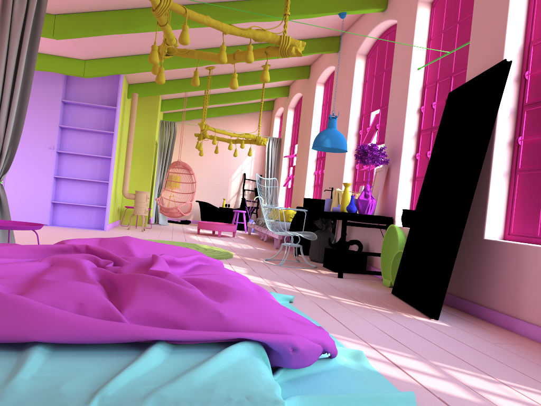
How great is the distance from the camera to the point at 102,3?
19.3 feet

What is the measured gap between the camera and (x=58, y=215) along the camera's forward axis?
8900 millimetres

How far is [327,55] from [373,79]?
7.25 ft

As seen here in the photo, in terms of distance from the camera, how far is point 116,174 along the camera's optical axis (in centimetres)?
959

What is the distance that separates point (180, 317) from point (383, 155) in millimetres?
4634

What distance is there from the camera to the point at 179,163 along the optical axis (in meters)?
10.8

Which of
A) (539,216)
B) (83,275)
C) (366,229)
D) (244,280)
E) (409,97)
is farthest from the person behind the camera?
(366,229)

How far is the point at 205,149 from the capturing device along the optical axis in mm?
14577

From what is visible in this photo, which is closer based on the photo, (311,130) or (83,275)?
(83,275)

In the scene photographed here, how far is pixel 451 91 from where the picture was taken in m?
4.92

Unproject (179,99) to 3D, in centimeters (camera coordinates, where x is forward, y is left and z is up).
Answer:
(1223, 236, 284)

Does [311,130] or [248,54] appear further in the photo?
[311,130]

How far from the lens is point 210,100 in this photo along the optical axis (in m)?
12.4

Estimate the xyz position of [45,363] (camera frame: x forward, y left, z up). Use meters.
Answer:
(1.49, 0.72, -0.50)

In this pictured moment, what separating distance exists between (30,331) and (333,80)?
29.5 feet

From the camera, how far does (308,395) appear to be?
1.92 m

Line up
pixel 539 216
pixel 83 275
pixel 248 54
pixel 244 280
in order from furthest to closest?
pixel 248 54 > pixel 539 216 > pixel 244 280 > pixel 83 275

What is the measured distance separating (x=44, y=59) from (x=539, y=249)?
304 inches

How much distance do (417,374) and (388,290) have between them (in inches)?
110

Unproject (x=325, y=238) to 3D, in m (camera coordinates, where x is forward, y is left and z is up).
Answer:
(7.24, -0.85, -0.47)

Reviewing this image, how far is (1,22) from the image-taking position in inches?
170

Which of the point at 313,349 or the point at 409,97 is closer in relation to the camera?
the point at 313,349

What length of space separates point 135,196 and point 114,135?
1.40m
